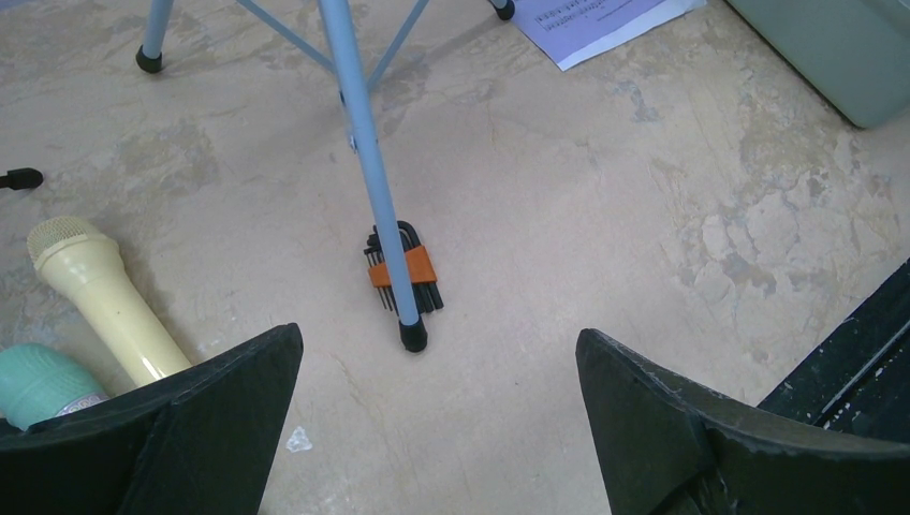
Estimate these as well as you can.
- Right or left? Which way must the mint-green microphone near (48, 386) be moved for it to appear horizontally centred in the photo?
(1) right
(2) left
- (1) right
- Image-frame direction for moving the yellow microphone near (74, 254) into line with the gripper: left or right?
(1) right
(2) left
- (1) right
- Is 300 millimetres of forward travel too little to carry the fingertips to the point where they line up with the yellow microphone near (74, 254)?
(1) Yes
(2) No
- (2) No
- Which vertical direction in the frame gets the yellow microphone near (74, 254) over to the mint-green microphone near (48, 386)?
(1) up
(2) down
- (2) down
